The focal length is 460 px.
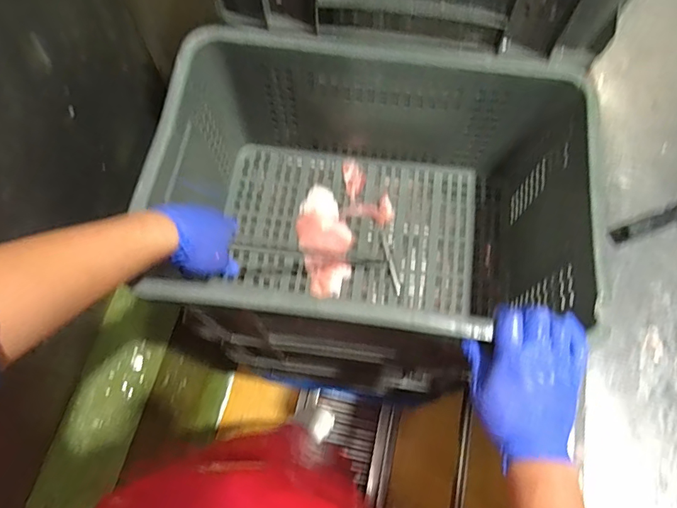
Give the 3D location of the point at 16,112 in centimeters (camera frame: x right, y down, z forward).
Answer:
(-43.5, -19.2, 61.8)

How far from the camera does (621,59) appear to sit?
81.2cm

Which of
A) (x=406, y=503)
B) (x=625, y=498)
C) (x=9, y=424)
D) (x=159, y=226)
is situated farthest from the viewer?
(x=406, y=503)

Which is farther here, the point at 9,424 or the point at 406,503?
the point at 406,503

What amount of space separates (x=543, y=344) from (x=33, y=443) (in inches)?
34.40

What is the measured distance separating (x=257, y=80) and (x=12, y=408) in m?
0.72

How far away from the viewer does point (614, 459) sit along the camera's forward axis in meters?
0.56

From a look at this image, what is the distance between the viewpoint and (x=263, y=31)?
1.934 ft

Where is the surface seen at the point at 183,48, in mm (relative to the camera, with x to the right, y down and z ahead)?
(-195, -258, 574)

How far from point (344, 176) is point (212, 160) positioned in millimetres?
222

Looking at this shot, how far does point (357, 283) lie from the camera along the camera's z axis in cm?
72.9

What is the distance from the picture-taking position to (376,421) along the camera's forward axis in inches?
52.84

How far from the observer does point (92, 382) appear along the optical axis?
2.923ft

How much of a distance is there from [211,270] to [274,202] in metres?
0.31

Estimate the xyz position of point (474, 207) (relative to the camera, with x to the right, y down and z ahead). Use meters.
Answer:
(0.230, -0.079, 0.772)

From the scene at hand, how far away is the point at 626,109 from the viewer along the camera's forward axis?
781 mm

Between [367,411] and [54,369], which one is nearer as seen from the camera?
[54,369]

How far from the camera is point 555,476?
38.4 centimetres

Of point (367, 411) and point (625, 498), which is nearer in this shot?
point (625, 498)

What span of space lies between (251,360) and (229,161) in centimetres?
40.5

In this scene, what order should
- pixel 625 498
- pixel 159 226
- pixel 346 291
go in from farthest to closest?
pixel 346 291 > pixel 625 498 > pixel 159 226

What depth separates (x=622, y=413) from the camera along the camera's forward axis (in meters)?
0.59

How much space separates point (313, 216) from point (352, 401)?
77.7 cm
